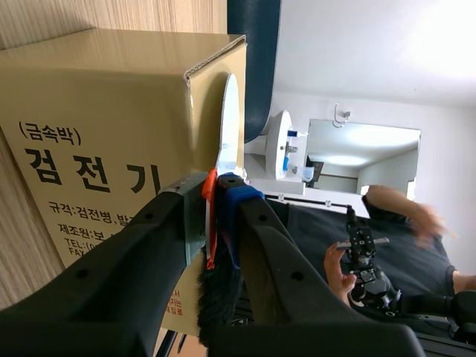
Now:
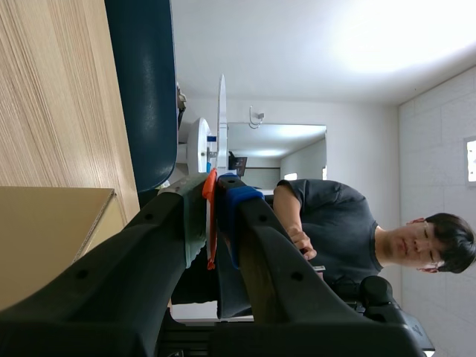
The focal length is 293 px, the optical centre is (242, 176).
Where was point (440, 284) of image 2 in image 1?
out of view
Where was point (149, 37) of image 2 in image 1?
out of view
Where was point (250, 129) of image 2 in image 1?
[333, 129]
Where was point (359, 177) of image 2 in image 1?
[455, 193]
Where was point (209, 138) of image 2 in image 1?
[289, 133]
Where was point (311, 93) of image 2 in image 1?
[407, 93]
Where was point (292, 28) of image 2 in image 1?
[397, 15]
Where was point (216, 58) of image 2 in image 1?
[308, 49]
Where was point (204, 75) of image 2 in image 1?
[293, 68]
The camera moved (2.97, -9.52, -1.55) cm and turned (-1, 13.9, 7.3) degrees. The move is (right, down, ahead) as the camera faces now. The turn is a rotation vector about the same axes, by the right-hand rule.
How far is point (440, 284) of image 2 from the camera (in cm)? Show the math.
Same point in image 1: out of view, so can't triangulate
Depth ≈ 211.4 cm
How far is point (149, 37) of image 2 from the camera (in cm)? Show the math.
Same point in image 1: out of view, so can't triangulate
Depth ≈ 48.0 cm
